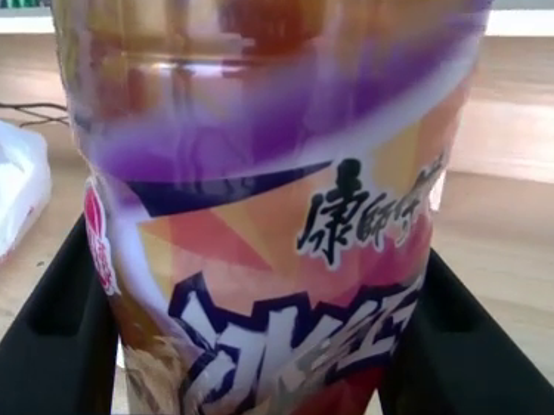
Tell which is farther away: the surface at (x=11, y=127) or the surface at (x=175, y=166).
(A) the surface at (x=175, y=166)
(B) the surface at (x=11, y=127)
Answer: B
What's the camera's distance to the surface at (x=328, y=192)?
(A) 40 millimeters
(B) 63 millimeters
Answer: B
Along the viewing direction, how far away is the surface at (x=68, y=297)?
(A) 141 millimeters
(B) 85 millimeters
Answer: B
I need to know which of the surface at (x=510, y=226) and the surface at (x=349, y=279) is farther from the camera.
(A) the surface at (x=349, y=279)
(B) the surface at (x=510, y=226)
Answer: B
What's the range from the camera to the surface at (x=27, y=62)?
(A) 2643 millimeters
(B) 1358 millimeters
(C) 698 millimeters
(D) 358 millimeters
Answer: C
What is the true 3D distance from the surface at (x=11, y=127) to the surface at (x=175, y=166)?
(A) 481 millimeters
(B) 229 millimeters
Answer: A
